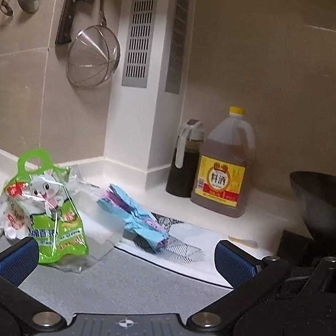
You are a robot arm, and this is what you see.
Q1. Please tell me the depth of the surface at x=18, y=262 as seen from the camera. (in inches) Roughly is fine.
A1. Somewhere near 4 inches.

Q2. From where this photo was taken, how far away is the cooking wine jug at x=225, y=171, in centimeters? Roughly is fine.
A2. It's about 62 centimeters away.

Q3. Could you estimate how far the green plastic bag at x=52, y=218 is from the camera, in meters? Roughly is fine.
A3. Maybe 0.35 meters.

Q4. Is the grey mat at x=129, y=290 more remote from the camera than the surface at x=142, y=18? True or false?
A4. false

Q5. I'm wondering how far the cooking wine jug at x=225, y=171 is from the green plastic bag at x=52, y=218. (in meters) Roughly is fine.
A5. That's roughly 0.41 meters.

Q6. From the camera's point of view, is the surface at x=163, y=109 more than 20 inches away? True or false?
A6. true

